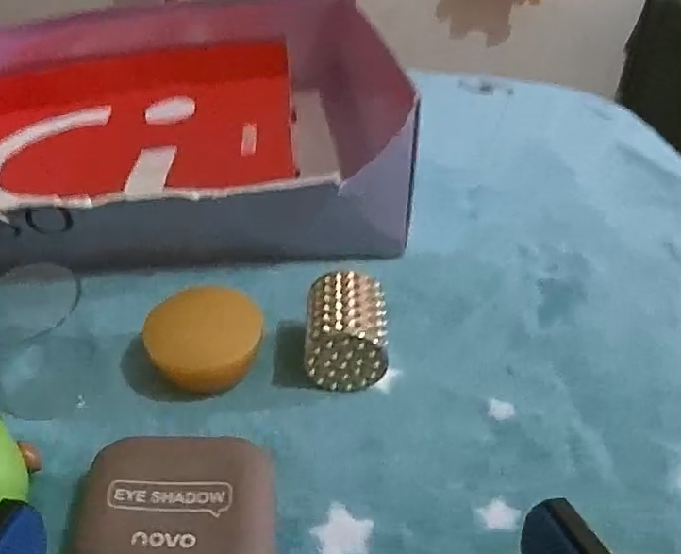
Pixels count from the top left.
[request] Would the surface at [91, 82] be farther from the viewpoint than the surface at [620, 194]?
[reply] yes
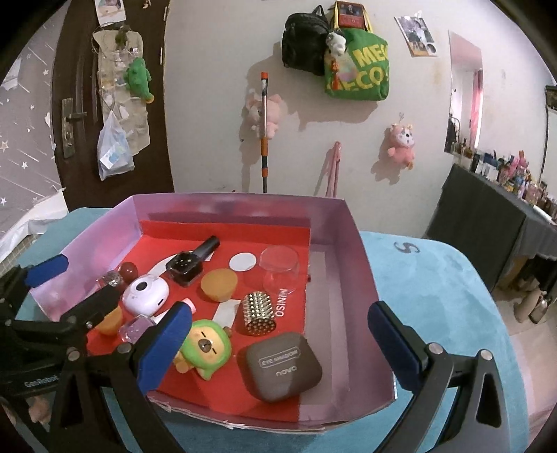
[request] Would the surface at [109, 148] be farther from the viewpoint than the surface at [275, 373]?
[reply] yes
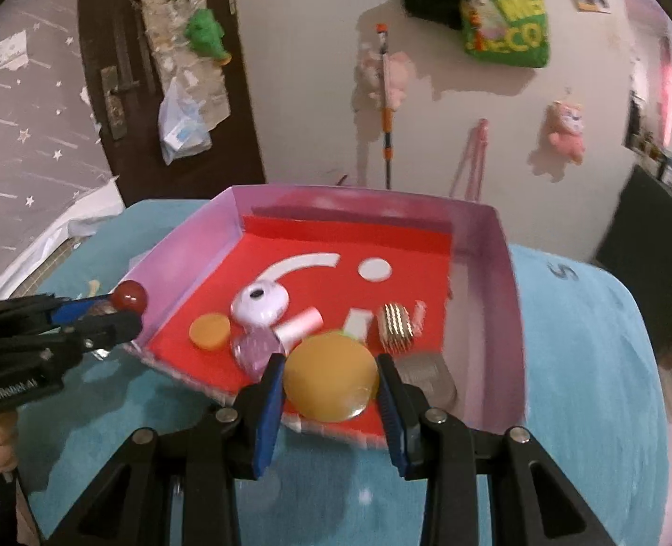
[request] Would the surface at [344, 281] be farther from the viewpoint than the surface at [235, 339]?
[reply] yes
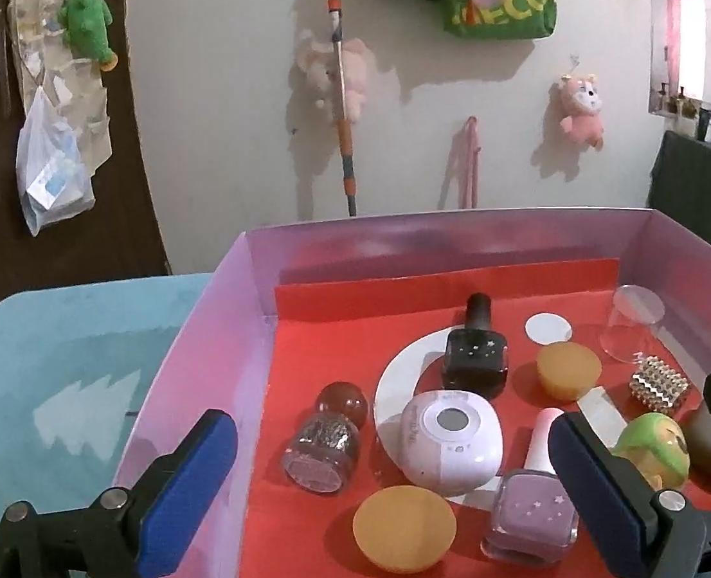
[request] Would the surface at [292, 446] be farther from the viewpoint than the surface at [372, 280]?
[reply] no
